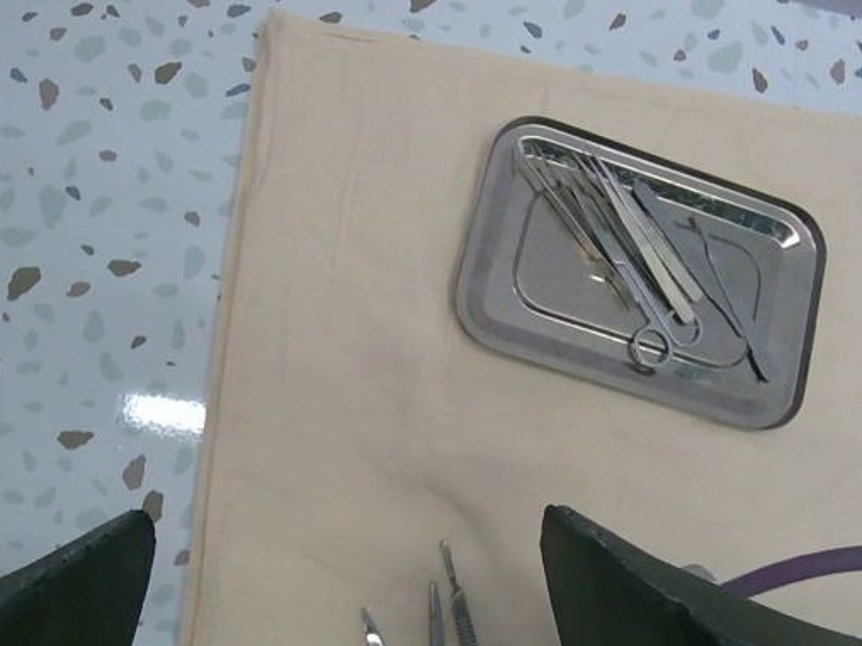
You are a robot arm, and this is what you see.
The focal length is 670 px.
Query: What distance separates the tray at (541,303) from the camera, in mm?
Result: 432 mm
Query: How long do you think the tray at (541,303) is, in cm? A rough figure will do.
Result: 25 cm
